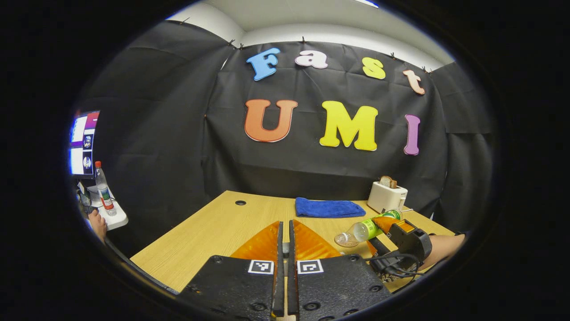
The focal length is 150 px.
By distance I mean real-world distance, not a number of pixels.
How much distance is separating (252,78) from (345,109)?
2.151 ft

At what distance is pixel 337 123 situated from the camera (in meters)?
0.72

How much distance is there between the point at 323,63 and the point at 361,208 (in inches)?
40.92

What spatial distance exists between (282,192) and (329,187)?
262 millimetres

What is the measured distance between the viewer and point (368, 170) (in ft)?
2.29

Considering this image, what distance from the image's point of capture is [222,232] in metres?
0.37

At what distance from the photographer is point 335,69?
2.325ft

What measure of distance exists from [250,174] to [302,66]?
87.9 centimetres

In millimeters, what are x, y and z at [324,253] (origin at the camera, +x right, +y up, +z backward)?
(27, -69, -77)

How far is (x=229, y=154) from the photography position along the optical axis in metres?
0.79

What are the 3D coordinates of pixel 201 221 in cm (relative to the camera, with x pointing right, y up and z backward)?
(-29.8, -22.9, -39.9)

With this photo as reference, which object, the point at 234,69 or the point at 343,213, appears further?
the point at 234,69

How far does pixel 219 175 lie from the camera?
827mm

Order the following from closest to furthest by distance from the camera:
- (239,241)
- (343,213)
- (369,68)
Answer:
(239,241)
(343,213)
(369,68)

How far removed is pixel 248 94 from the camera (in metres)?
0.80

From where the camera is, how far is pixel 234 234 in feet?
1.23

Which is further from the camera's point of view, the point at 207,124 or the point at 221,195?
the point at 207,124

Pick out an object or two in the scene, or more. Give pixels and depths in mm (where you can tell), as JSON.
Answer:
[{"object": "wooden table", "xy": [213, 227], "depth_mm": 390}, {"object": "monitor", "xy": [83, 143]}, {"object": "blue cloth", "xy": [329, 207], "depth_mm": 622}, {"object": "red-capped bottle", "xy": [102, 189]}, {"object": "white toaster", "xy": [387, 196], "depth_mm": 514}]
